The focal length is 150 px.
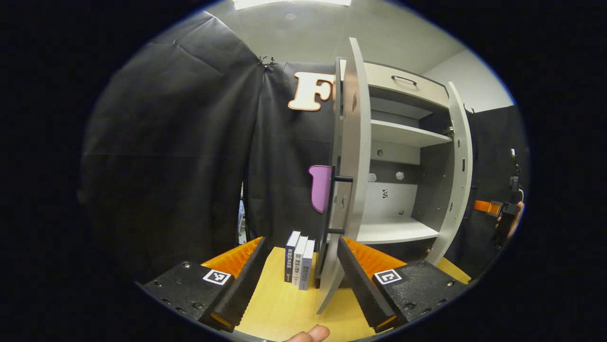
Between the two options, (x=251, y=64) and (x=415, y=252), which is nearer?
(x=415, y=252)

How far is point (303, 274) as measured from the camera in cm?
45.1

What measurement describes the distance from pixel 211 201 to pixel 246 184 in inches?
10.66

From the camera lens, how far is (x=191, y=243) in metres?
0.362

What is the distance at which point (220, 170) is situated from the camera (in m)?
0.527

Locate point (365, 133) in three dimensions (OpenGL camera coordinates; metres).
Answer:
(0.078, 0.056, -0.171)

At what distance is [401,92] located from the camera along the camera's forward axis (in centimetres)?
39.6

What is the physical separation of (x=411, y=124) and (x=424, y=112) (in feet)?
0.452

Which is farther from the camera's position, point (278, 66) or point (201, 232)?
point (278, 66)

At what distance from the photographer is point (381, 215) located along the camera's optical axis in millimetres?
667

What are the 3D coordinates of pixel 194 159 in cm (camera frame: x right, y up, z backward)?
(-34.4, 5.0, -39.2)

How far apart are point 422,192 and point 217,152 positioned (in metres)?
0.942

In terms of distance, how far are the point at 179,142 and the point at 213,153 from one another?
148mm

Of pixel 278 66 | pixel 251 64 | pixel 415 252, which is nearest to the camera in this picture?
pixel 415 252

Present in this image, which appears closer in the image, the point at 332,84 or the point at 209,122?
the point at 209,122

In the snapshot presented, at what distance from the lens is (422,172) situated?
603 mm

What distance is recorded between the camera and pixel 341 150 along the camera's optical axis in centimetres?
39.3

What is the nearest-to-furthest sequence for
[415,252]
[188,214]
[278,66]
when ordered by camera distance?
[188,214] → [415,252] → [278,66]

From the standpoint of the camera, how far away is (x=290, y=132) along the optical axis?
771mm

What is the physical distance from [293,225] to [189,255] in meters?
0.573

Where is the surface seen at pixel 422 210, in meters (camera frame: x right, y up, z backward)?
(0.585, -0.205, -0.548)

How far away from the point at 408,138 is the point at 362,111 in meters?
0.520

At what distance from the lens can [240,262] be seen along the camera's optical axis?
0.294 ft
